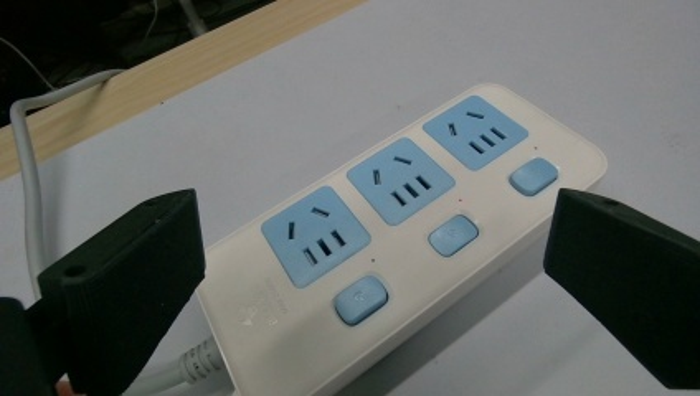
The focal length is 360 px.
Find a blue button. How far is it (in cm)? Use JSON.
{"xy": [458, 231], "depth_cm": 13.3}
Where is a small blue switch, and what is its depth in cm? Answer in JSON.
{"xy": [364, 297], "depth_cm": 12.2}
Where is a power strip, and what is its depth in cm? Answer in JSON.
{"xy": [349, 266], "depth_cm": 13.1}
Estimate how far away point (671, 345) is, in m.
0.066
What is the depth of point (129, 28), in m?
1.352
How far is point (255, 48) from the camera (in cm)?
29.5
